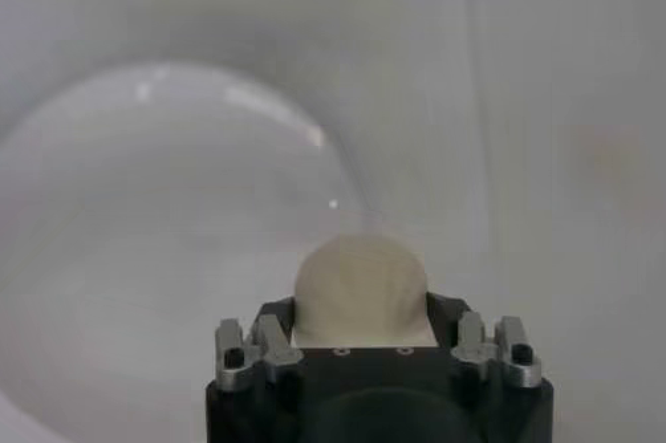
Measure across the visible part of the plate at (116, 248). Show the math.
Real size ≈ 30.6 cm
Opposite edges: (18, 402), (258, 83)
Size in pixels = √((258 − 18)² + (402 − 83)²) = 399 px
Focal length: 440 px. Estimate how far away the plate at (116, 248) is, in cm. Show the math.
Depth = focal length × real size / size in pixels = 440 × 30.6 / 399 = 33.7 cm
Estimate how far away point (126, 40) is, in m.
0.359
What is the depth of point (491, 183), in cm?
51.2
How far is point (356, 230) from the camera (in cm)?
42.2
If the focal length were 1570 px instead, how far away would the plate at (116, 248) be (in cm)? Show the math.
Depth = focal length × real size / size in pixels = 1570 × 30.6 / 399 = 120.4 cm
